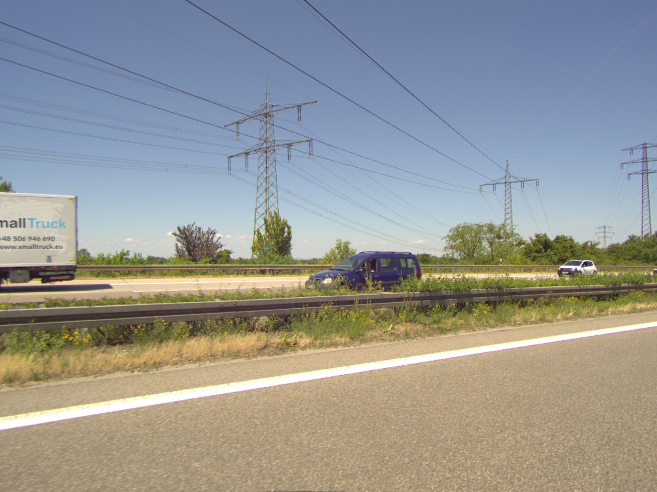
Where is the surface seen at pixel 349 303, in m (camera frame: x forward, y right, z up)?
(8.22, 0.42, -1.11)

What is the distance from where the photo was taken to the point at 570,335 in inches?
301

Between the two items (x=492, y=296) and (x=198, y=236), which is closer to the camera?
(x=492, y=296)

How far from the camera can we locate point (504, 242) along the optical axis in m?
65.9

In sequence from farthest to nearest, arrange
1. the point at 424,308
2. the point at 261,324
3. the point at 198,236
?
the point at 198,236
the point at 424,308
the point at 261,324

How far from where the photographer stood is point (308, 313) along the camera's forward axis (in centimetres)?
754

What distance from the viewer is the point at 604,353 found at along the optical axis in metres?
6.29

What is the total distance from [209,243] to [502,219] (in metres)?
50.3

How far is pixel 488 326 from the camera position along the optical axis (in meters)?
8.48

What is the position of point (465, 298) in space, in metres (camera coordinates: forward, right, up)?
(10.38, 3.44, -1.27)

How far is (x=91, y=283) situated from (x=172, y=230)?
13.9m

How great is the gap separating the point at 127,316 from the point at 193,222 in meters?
26.3

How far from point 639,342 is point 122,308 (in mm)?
8489

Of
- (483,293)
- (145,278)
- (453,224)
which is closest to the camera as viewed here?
(483,293)

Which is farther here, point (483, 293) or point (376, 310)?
point (483, 293)

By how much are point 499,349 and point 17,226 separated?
630 inches

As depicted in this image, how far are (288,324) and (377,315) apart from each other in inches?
86.6

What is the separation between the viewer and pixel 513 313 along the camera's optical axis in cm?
985

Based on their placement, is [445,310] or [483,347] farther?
[445,310]

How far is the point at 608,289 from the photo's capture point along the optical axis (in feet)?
46.7

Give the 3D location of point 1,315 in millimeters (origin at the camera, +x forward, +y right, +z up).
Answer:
(5182, -4383, -890)

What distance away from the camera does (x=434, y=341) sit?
22.5 feet

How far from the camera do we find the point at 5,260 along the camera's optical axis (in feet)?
45.3
